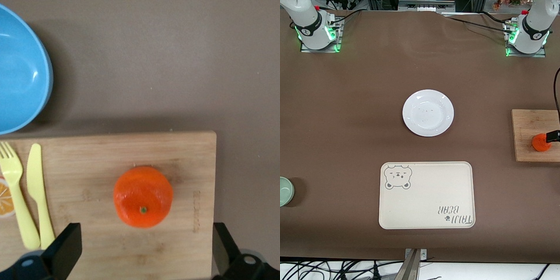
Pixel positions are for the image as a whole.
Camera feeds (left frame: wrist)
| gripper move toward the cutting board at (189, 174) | right 4.8 cm, up 0.5 cm and forward 15.1 cm |
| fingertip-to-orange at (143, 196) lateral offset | left 1.1 cm |
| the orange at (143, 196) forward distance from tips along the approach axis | 9.3 cm |
